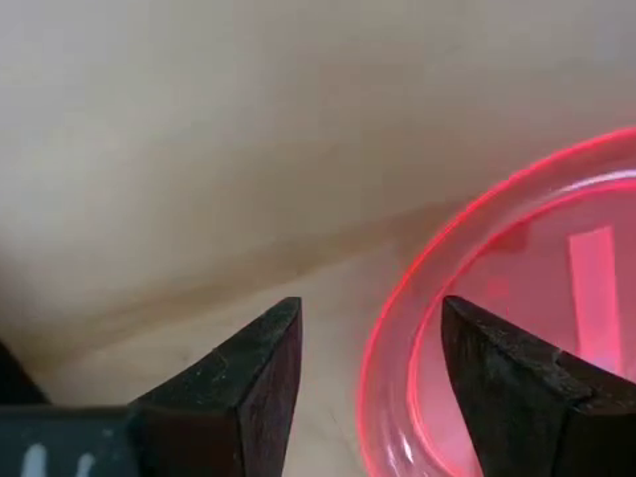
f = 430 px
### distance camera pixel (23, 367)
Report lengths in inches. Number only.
5.0

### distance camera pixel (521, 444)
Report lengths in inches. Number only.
2.8

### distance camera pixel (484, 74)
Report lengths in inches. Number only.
3.8

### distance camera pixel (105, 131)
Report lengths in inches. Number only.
4.1

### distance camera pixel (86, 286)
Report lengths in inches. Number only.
4.6

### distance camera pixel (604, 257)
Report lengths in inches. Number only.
4.4

